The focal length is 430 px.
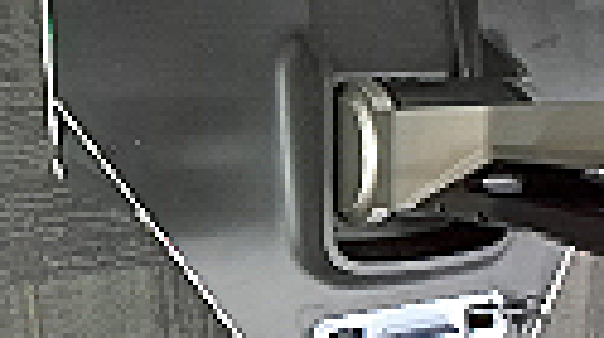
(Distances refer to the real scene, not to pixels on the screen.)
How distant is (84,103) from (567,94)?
516 mm

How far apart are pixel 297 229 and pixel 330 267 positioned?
5.0cm

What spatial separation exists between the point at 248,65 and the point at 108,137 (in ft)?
0.452

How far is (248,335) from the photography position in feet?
1.267

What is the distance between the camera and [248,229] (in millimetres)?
390

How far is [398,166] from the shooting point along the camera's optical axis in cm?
33.1

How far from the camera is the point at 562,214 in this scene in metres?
0.250

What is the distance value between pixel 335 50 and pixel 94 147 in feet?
0.828

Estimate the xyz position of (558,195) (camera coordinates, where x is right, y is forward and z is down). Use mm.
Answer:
(154, 272, 17)

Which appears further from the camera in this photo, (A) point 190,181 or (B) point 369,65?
(B) point 369,65

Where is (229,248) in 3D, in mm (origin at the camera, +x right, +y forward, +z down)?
(-65, 383, 72)

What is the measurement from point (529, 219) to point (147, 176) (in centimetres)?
28.4

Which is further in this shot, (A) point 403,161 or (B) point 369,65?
(B) point 369,65

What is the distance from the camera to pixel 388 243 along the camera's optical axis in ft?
1.491

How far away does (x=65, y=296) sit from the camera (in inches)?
29.95

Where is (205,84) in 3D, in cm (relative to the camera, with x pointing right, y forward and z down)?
(-8.5, 38.2, -7.4)

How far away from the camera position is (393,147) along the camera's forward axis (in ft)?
1.093

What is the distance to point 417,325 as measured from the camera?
44.6cm

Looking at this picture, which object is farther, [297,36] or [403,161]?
[297,36]

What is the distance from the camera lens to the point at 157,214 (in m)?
0.363

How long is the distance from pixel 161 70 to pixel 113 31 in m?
0.049
